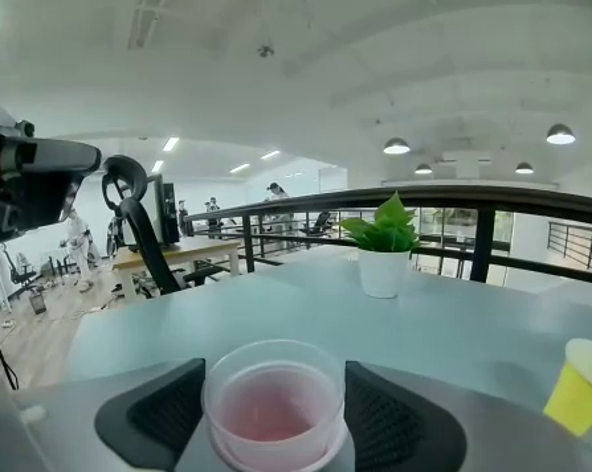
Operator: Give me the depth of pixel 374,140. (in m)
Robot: about 5.60 m
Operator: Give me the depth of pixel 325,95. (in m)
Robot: about 3.93 m
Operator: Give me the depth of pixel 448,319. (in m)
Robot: about 0.30 m
